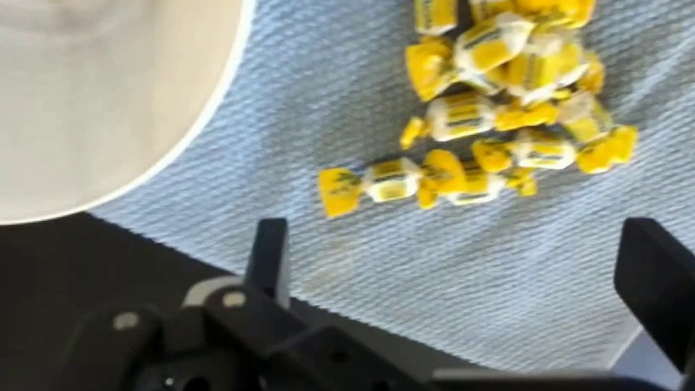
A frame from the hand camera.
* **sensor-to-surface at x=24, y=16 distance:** 8in
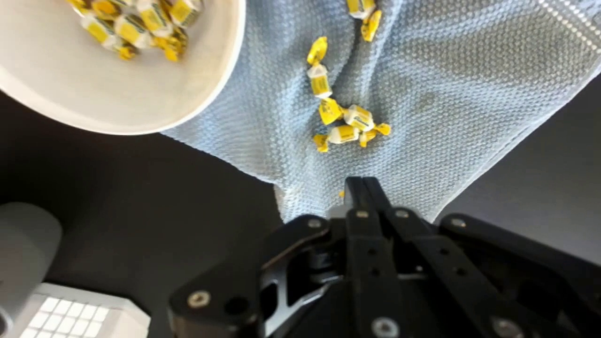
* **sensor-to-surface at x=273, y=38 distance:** 9in
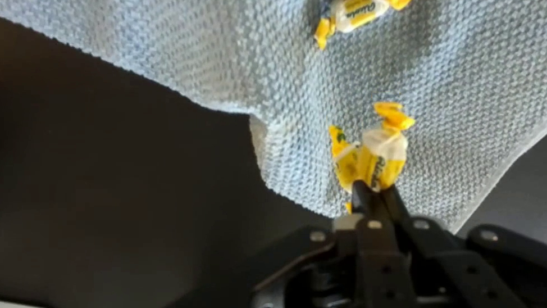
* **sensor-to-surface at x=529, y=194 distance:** 11in
